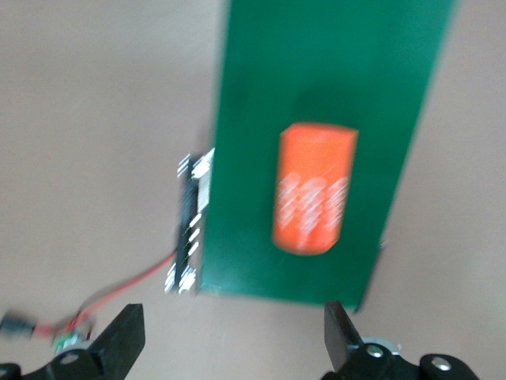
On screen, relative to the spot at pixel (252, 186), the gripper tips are lower.
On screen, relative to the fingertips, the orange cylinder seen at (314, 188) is higher.
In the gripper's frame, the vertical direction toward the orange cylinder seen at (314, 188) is up.
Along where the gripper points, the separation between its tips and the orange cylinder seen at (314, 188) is 3.0 centimeters.
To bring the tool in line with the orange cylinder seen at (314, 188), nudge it right.
